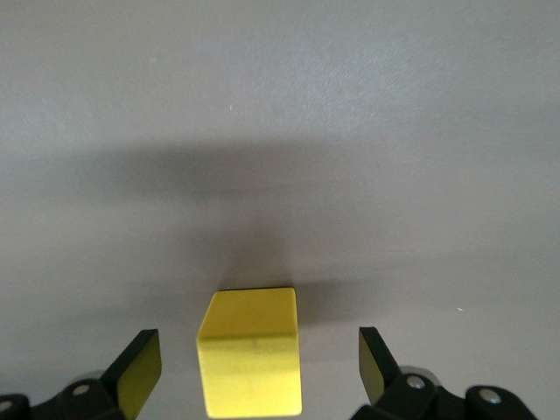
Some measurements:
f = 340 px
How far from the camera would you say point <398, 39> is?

17.1 centimetres

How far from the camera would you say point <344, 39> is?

17.1 centimetres

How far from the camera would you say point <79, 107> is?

17.9 centimetres

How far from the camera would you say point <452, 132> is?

18.2 centimetres

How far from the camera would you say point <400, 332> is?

21.1 centimetres

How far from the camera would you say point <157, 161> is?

18.6 centimetres

